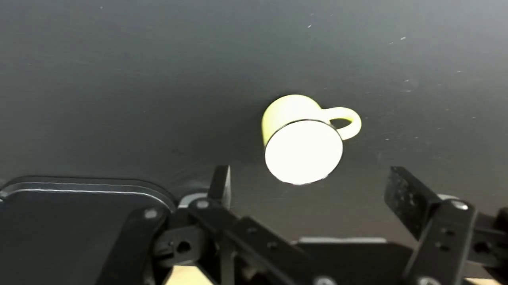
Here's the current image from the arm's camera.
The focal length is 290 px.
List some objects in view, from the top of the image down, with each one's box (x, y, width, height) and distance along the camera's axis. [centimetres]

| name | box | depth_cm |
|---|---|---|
| yellow mug | [262, 95, 100, 90] | 33.3 |
| black plastic tray | [0, 177, 176, 108] | 39.9 |

